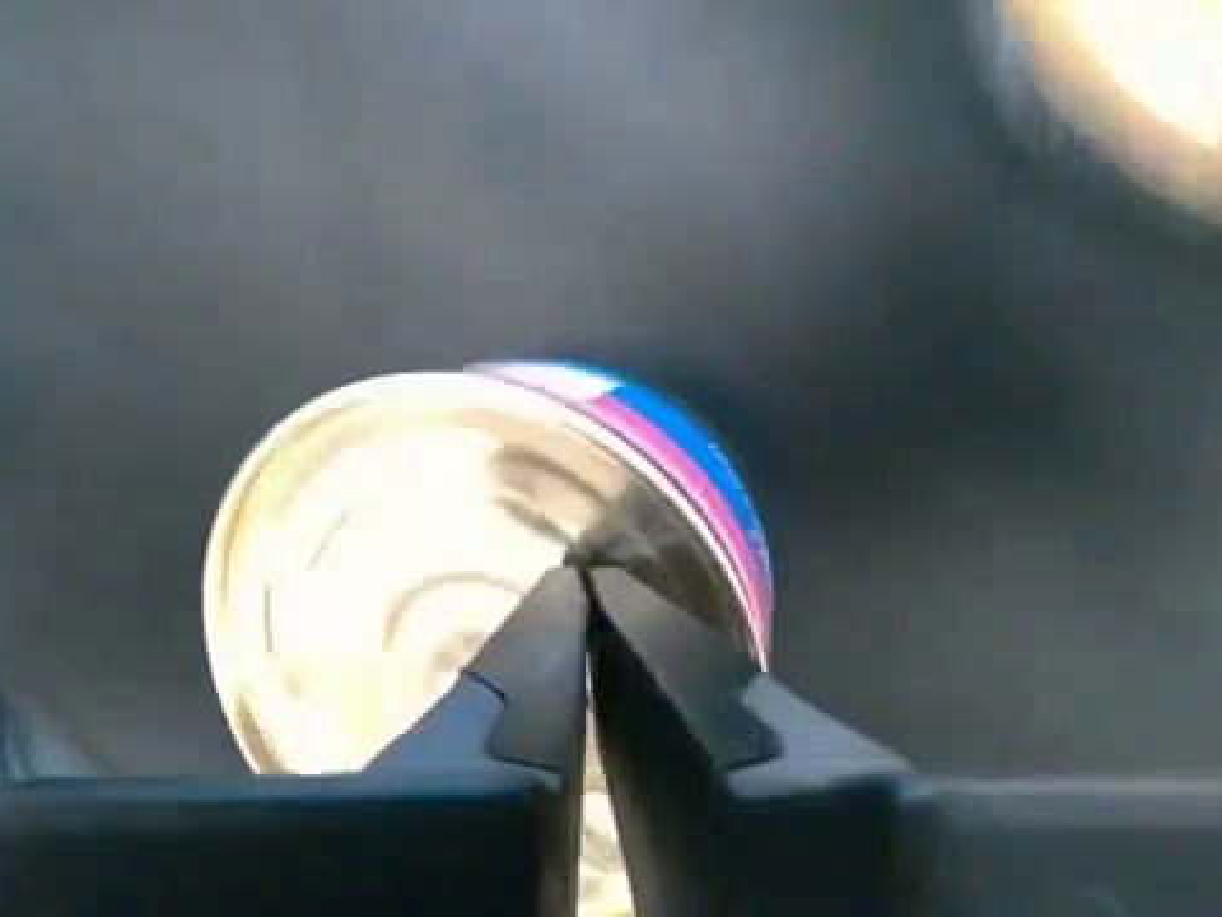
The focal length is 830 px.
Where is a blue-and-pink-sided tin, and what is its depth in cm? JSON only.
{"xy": [428, 561], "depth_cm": 11.2}
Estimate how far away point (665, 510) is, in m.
0.10
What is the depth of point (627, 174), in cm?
13.0
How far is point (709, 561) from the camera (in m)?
0.10
